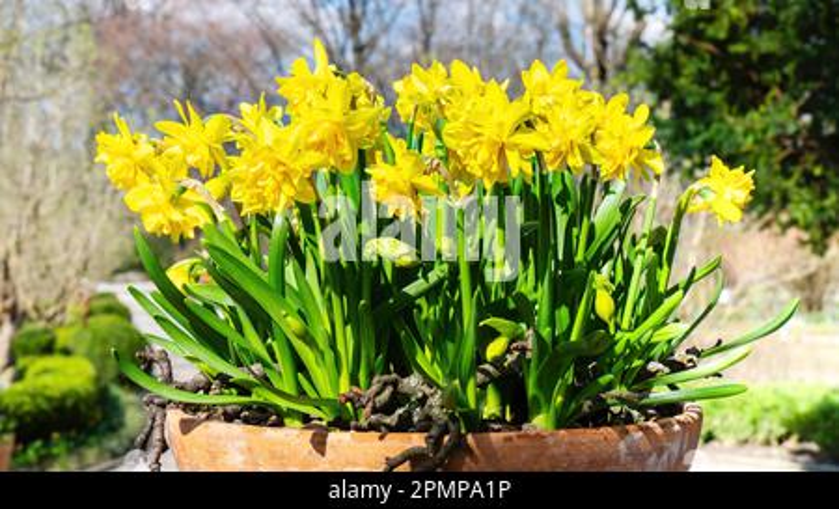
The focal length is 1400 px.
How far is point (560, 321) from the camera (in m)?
0.967
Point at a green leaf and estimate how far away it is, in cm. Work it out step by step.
Position in the image: (174, 392)
Endpoints: (120, 370), (256, 401)
Apparent size = √((256 − 120)² + (401 − 370)²) = 139 px
Real size ≈ 9.5 cm
Depth = focal length × real size ÷ apparent size = 1400 × 9.5 ÷ 139 = 95.7 cm
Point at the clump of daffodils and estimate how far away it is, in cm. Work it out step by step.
Position in the image: (411, 293)
Endpoints: (131, 209), (791, 304)
Apparent size = √((791 − 131)² + (304 − 209)²) = 667 px
Real size ≈ 45.4 cm
Depth = focal length × real size ÷ apparent size = 1400 × 45.4 ÷ 667 = 95.3 cm
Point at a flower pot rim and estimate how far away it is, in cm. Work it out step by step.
Position in the image: (644, 426)
Endpoints: (166, 418), (700, 418)
Apparent size = 700 − 166 = 534 px
Real size ≈ 37.8 cm
Depth = focal length × real size ÷ apparent size = 1400 × 37.8 ÷ 534 = 99.1 cm
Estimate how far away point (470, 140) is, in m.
0.881
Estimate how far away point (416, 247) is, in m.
0.950
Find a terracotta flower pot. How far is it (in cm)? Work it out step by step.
Position in the image: (468, 457)
Endpoints: (170, 446), (696, 446)
Apparent size = 696 − 170 = 526 px
Real size ≈ 34.0 cm
Depth = focal length × real size ÷ apparent size = 1400 × 34.0 ÷ 526 = 90.5 cm
